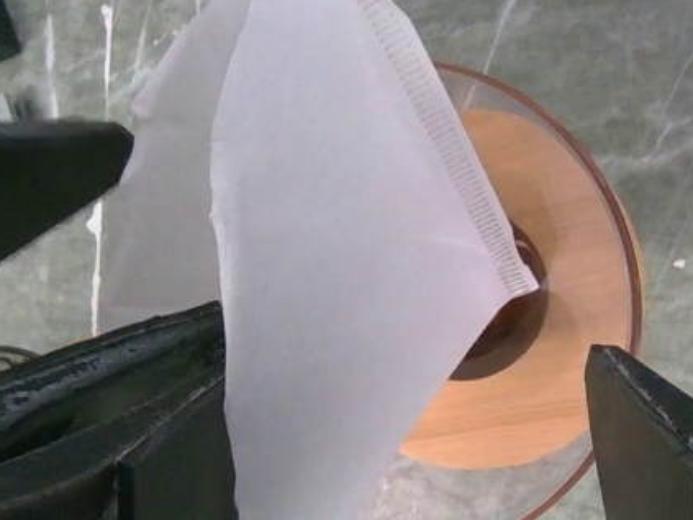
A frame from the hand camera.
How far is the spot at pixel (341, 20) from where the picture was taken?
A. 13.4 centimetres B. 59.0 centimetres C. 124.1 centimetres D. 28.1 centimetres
A
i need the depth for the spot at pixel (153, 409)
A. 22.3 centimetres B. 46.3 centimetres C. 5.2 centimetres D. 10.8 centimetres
D
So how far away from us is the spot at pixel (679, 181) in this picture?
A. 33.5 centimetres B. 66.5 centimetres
A
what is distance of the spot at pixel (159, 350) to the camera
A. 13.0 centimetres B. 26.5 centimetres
A
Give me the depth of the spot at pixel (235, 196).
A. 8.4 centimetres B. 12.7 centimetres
B
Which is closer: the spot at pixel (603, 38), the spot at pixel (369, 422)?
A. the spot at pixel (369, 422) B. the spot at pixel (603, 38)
A
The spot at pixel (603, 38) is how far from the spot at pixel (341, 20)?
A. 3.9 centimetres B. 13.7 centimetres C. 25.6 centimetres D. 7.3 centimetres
C
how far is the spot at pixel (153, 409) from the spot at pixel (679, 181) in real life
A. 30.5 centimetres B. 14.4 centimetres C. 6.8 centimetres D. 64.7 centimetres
A
